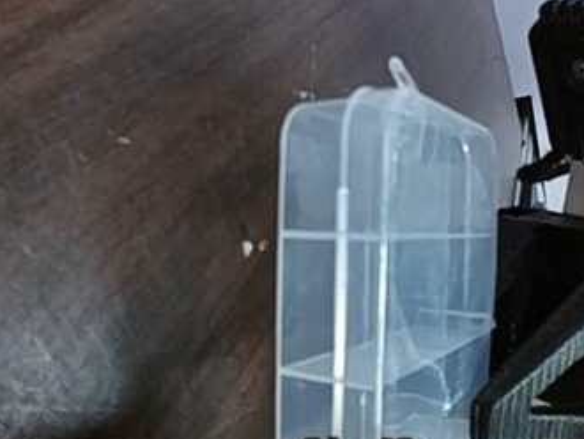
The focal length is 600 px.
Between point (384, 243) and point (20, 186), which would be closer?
point (20, 186)

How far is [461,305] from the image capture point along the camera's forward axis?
0.14 m

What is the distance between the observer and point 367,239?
9.7 cm

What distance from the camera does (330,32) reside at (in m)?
0.17

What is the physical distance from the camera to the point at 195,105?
0.11 meters

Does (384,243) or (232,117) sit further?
(232,117)

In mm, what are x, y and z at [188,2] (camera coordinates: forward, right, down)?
(112, -21, -43)

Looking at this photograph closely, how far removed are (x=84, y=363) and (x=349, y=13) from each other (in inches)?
5.70

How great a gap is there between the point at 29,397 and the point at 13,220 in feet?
0.08

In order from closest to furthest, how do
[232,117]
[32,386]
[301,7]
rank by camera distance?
[32,386] < [232,117] < [301,7]

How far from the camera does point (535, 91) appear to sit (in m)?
0.59

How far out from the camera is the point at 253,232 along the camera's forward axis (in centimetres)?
12.9

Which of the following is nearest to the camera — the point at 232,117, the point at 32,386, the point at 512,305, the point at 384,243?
the point at 32,386

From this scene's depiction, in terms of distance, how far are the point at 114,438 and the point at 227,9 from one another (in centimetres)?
8.9

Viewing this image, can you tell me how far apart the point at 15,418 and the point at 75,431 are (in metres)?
0.01

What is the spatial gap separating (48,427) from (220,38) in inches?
3.31

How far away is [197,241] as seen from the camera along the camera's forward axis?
111mm

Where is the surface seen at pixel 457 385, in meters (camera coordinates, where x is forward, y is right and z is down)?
(0.136, 0.039, 0.040)

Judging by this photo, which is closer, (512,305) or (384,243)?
(384,243)

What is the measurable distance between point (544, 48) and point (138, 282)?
14.2 centimetres

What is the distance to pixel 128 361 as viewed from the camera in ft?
0.30

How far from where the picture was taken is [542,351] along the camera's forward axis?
14.1 centimetres

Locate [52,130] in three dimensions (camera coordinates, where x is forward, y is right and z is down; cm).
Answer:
(8.3, -3.5, -1.2)
